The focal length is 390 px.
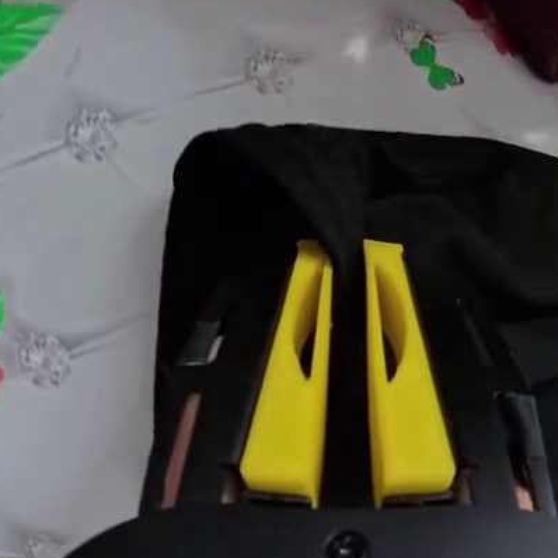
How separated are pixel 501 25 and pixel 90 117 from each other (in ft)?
1.012

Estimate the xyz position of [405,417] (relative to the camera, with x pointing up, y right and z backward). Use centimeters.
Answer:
(-2.7, 2.3, -7.1)

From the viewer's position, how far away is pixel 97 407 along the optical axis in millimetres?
204

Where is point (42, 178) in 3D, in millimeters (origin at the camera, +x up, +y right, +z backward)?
(50, -130, -192)

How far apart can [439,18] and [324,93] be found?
0.118 meters

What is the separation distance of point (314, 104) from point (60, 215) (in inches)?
6.14

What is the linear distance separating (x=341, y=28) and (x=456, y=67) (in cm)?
9.1

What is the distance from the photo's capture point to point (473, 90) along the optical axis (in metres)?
0.239

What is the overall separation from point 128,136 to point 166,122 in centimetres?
2.2

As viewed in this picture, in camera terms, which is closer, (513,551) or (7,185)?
(513,551)

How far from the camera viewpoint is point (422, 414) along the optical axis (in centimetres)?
7.0

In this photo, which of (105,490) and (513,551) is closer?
(513,551)

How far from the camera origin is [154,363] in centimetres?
20.7

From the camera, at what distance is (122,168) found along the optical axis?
7.89 inches

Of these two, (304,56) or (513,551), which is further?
(304,56)

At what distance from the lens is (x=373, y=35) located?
22.2 centimetres

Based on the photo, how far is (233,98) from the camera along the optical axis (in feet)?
0.685

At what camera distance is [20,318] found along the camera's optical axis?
19.5cm

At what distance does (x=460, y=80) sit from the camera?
0.776 ft

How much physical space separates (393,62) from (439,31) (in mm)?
54

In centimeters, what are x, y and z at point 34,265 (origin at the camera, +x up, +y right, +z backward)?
(0.5, -13.3, -19.5)
